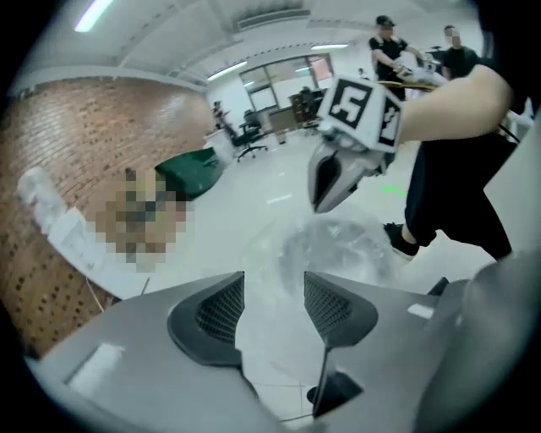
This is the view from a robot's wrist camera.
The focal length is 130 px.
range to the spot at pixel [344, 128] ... 0.12 m
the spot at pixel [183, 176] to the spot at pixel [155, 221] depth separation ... 0.47 m
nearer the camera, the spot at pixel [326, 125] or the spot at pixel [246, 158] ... the spot at pixel [326, 125]
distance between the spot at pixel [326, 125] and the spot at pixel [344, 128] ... 0.03 m
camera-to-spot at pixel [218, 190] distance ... 1.70 m
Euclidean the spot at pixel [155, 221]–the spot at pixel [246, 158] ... 2.11 m
